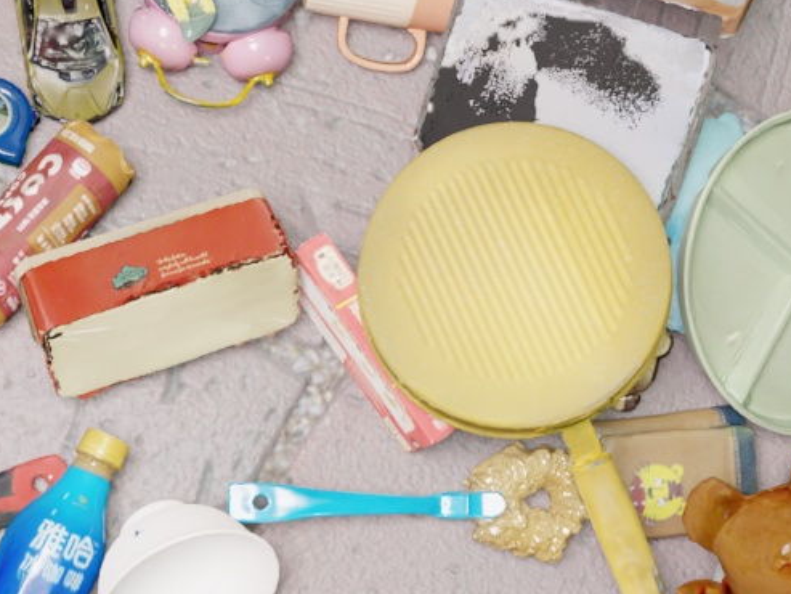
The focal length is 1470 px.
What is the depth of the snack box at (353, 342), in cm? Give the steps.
Edges: (300, 244), (427, 448)
True size ≈ 15.8 cm
Apparent size = √((427 - 300)² + (448 - 244)²) = 240 px
Depth = focal length · true size / apparent size = 1470 · 15.8 / 240 = 96.8 cm
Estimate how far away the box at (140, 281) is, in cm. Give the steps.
Edges: (32, 334), (290, 249)
True size ≈ 17.3 cm
Apparent size = √((290 - 32)² + (334 - 249)²) = 272 px
Depth = focal length · true size / apparent size = 1470 · 17.3 / 272 = 93.5 cm
